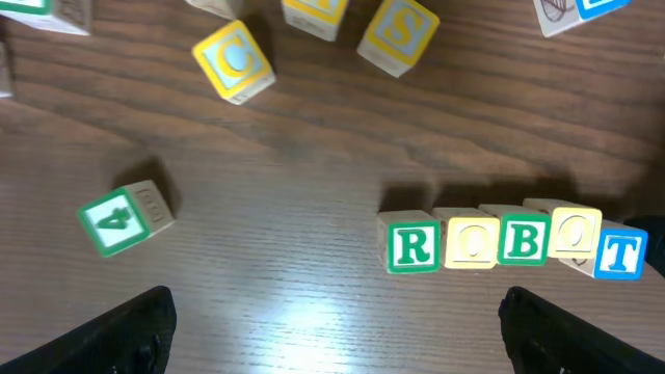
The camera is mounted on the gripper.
### How far forward is the yellow block at pixel x=230, y=56, measured from the fingertips along where the gripper points? Report lengths in cm. Answer in a sentence.
The forward distance from the fingertips along the gripper's axis to the yellow block at pixel x=230, y=56 is 11.1 centimeters.

### Gripper needs to go left or right to reach the yellow block at pixel x=230, y=56? Answer in a sentence.
With respect to the fingers, the yellow block at pixel x=230, y=56 is located on the left.

### Looking at the wrist camera feed, what's the up/down separation between the yellow block at pixel x=230, y=56 and the gripper's pointing line? Report lengths in cm. Answer in a sentence.
The up/down move of the end effector in its own frame that lines it up with the yellow block at pixel x=230, y=56 is 5.7 centimeters up.

